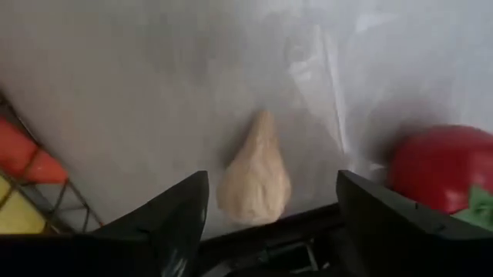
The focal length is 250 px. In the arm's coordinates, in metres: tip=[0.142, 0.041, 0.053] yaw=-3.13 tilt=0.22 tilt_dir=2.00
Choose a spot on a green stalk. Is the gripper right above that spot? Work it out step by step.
Green stalk: at (481, 209)
Where the gripper would land: (260, 126)
Error right in the picture ~ 0.119 m
Error up in the picture ~ -0.033 m
Picture right, in the arm's axes = (cos(yaw), sin(yaw)) = (cos(-3.13), sin(-3.13)) = (-1.000, -0.012)
Picture up, in the arm's axes = (-sin(yaw), cos(yaw)) = (0.012, -1.000)
Move = error right * picture right + error up * picture up = 0.119 * (-1.000, -0.012) + (-0.033) * (0.012, -1.000) = (-0.119, 0.032) m
Goal = tip + move = (0.142, 0.041) + (-0.119, 0.032) = (0.023, 0.073) m
Length of the move = sqrt((-0.119)**2 + 0.032**2) = 0.123 m
Lined up (within 0.02 m)? 0.123 >= 0.02, so no
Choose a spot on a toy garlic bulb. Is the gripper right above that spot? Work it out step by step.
Toy garlic bulb: at (254, 178)
Where the gripper would land: (260, 126)
Error right in the picture ~ -0.005 m
Error up in the picture ~ -0.022 m
Picture right, in the arm's axes = (cos(yaw), sin(yaw)) = (cos(-3.13), sin(-3.13)) = (-1.000, -0.012)
Picture up, in the arm's axes = (-sin(yaw), cos(yaw)) = (0.012, -1.000)
Move = error right * picture right + error up * picture up = -0.005 * (-1.000, -0.012) + (-0.022) * (0.012, -1.000) = (0.005, 0.022) m
Goal = tip + move = (0.142, 0.041) + (0.005, 0.022) = (0.147, 0.063) m
Length of the move = sqrt(0.005**2 + 0.022**2) = 0.023 m
Lined up (within 0.02 m)? 0.023 >= 0.02, so no
